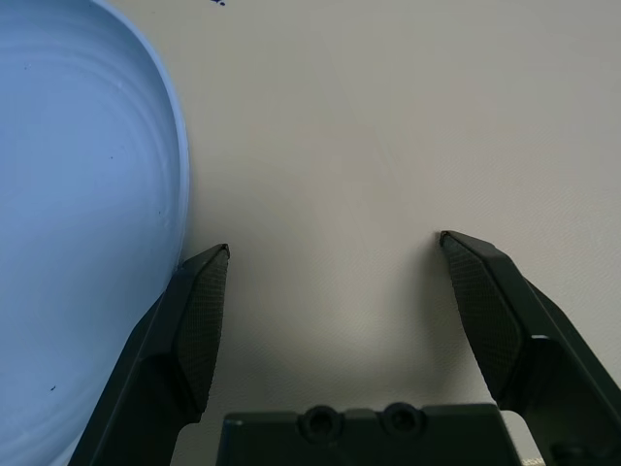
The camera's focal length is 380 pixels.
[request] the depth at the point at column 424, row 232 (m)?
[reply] 0.154 meters
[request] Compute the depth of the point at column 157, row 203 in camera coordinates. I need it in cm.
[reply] 16.7 centimeters
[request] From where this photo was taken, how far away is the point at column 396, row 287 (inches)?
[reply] 5.9 inches
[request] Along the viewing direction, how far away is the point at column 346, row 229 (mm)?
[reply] 157 millimeters
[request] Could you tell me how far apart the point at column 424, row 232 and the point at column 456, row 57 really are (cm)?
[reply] 8.2 centimeters
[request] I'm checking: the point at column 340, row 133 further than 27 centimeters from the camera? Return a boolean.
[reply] false
